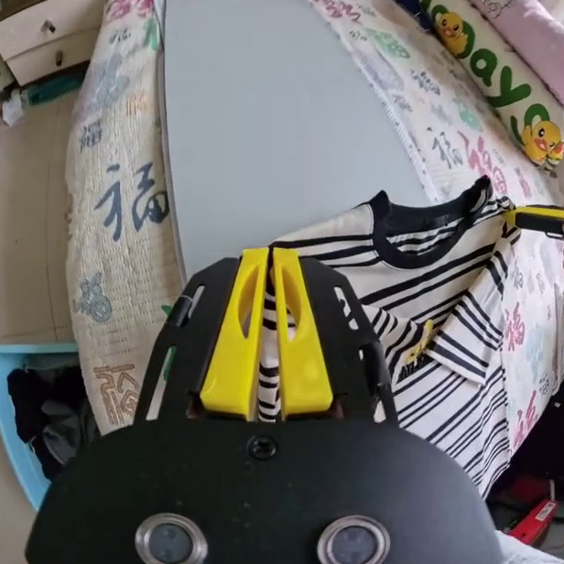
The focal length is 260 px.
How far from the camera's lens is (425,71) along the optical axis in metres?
0.54

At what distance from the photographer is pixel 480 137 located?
1.781 ft

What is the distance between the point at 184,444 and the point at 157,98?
449mm

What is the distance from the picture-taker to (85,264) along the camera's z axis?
10.73 inches

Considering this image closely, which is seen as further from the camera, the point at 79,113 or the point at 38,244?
the point at 38,244

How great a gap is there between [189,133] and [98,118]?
0.17 metres

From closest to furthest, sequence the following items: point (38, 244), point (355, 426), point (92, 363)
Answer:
point (355, 426)
point (92, 363)
point (38, 244)

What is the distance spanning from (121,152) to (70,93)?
0.91 m

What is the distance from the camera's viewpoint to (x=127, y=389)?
261mm

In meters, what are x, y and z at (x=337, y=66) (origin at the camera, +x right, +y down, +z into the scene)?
(0.124, -0.444, 0.410)

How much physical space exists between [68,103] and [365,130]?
1.11 meters

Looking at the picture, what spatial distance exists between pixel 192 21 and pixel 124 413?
708mm

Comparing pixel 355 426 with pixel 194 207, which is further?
pixel 194 207

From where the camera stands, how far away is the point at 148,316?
279mm

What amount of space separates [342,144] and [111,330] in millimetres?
428

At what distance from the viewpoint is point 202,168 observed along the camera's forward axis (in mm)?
300

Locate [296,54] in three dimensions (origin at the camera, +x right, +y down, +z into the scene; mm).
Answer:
(35, -451, 385)

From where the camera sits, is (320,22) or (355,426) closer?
(355,426)

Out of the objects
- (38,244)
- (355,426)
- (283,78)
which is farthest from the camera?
(38,244)

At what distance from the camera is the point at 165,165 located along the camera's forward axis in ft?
0.97

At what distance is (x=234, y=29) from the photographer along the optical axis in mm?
359

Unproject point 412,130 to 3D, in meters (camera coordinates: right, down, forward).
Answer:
(0.285, -0.311, 0.446)

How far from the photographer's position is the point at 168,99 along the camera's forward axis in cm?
29.9
